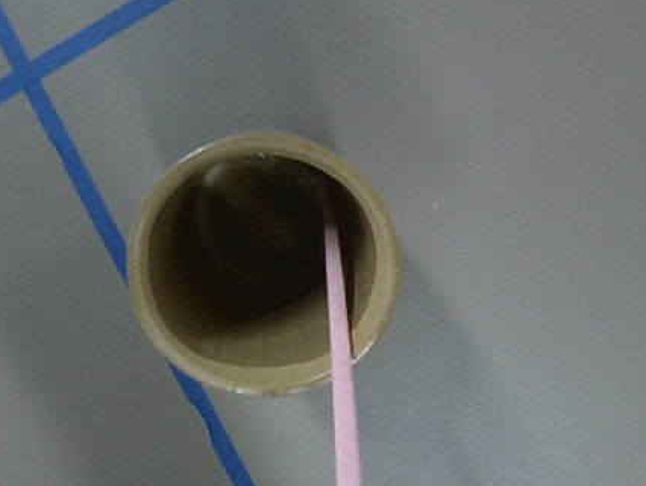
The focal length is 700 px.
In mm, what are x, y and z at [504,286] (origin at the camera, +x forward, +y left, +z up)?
(338, -87, -21)

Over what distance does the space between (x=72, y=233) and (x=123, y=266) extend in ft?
0.101

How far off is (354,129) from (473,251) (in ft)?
0.267

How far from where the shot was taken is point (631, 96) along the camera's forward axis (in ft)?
1.077

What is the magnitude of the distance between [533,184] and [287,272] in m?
0.122

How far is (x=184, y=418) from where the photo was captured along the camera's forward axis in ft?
1.157

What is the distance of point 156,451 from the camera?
35.5cm

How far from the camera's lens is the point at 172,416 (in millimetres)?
353

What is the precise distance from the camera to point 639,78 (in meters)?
0.328

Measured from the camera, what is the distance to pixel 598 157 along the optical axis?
0.331 meters

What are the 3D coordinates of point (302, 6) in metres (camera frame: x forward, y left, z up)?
(0.335, 0.010, 0.110)

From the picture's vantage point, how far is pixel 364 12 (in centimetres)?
33.3

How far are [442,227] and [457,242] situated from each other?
0.010 metres

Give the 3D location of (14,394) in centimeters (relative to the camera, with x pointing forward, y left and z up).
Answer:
(35.7, 16.1, -7.9)

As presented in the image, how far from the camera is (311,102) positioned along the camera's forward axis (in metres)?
0.338

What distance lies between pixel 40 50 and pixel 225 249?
135 millimetres

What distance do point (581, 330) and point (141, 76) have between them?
9.60 inches

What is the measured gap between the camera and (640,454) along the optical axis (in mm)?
340
